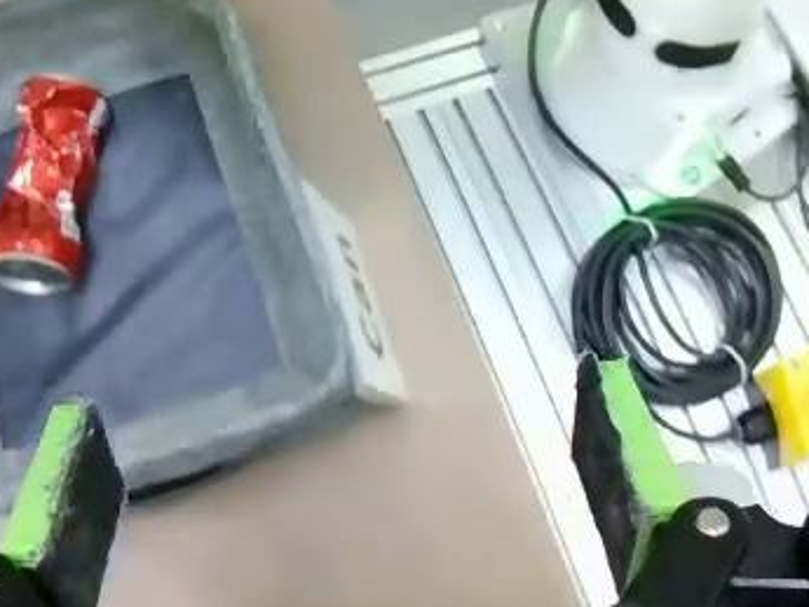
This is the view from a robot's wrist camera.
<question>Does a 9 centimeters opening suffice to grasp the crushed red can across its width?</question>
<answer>Yes</answer>
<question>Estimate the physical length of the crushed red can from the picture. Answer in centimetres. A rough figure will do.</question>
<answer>12 centimeters</answer>
